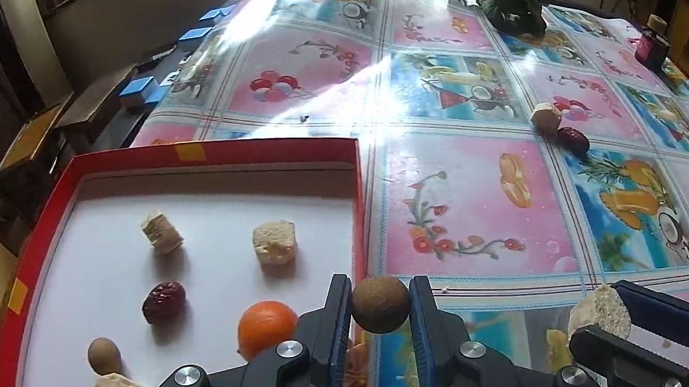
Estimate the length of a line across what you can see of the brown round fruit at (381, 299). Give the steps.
Real size ≈ 2.0 cm
Edge pixels: (381, 275), (381, 334)
Apparent size = 334 − 275 = 59 px
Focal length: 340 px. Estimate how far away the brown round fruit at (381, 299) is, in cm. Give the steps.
Depth = focal length × real size ÷ apparent size = 340 × 2.0 ÷ 59 = 11.5 cm
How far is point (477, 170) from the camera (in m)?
0.246
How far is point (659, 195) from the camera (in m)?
0.233
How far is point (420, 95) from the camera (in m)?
0.303
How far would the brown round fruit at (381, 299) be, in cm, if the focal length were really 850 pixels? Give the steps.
Depth = focal length × real size ÷ apparent size = 850 × 2.0 ÷ 59 = 28.8 cm
